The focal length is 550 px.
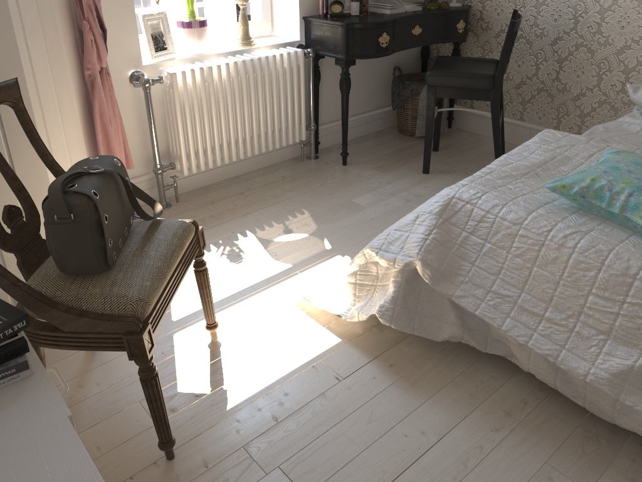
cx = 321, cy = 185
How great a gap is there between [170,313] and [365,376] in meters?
0.76

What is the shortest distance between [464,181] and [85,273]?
3.84 feet

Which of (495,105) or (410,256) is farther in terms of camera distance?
(495,105)

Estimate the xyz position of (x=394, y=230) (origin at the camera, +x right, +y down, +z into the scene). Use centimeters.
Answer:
(24, 15, 183)

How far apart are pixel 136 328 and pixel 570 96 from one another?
283cm

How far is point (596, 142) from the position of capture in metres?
2.02

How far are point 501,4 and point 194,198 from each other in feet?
7.13

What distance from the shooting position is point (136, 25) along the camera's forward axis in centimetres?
252

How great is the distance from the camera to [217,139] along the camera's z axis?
2805 mm

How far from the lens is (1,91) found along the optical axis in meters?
1.48

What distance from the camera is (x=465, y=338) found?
5.61ft

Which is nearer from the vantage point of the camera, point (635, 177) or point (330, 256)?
point (635, 177)

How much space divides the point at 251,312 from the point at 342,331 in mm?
340

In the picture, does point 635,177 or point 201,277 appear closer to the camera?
point 635,177

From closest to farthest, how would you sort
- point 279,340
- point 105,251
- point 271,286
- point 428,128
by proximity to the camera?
1. point 105,251
2. point 279,340
3. point 271,286
4. point 428,128

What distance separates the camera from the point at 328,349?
1.83 metres

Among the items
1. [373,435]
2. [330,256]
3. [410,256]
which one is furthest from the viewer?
[330,256]

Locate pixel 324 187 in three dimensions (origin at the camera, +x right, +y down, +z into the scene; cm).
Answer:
(2, 1, 298)

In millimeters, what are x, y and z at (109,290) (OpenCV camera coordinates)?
(-503, 249, 1315)

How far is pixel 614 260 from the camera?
1.42 meters

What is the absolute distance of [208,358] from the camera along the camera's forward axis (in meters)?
1.79

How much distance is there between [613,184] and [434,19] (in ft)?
6.63

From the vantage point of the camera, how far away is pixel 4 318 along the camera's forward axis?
3.66 ft
